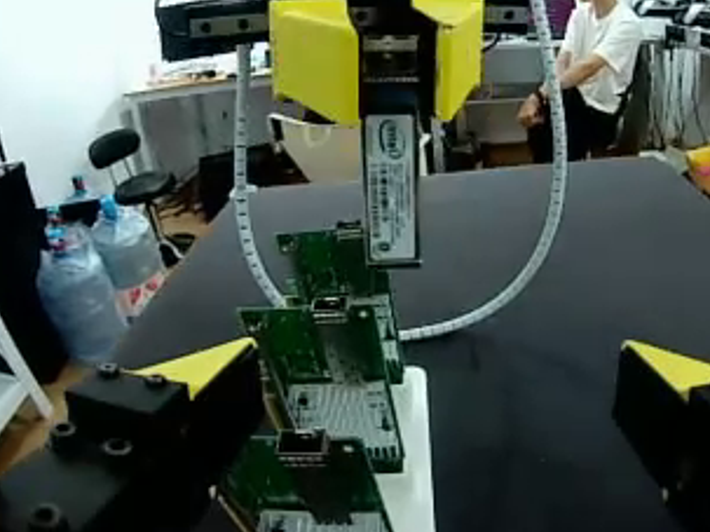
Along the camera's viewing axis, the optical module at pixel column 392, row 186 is 0.11 m out.
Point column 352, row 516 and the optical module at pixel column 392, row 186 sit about 0.13 m from each other.
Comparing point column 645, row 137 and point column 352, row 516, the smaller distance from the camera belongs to point column 352, row 516.
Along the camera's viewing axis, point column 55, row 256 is 1.48 m out.
